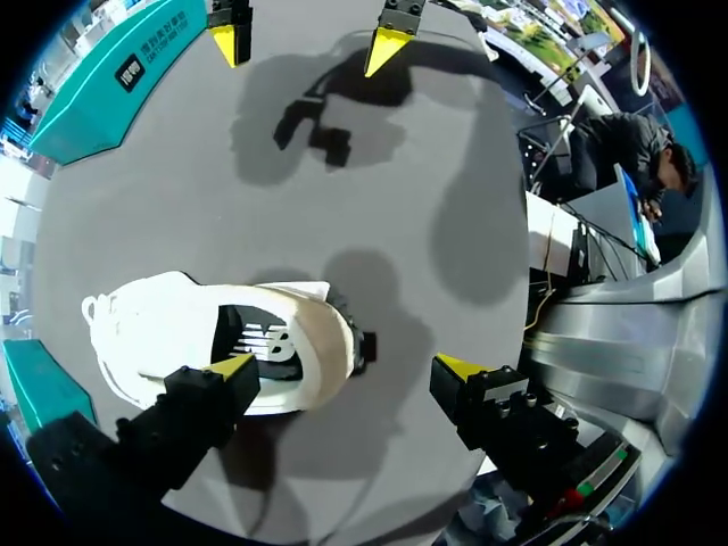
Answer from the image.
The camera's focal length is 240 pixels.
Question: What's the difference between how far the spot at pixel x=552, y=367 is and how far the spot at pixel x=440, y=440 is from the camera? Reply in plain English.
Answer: Roughly 6.9 inches.

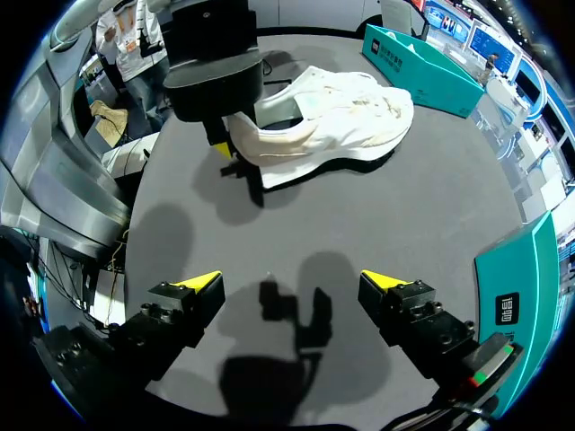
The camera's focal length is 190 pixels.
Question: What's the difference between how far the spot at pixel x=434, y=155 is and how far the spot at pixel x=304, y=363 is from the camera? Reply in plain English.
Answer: Roughly 5.1 inches.

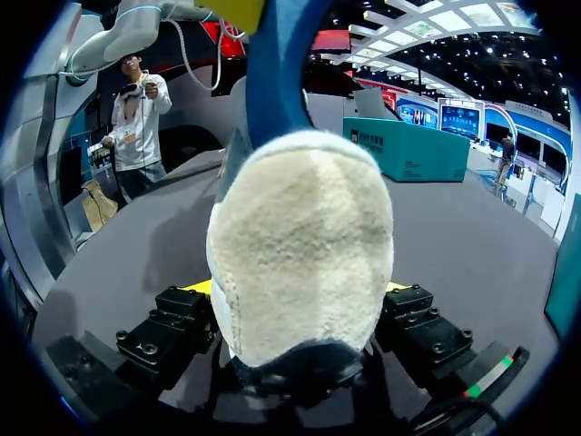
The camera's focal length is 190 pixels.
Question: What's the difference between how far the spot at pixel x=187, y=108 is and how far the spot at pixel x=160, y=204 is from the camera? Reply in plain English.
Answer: Roughly 69.6 inches.

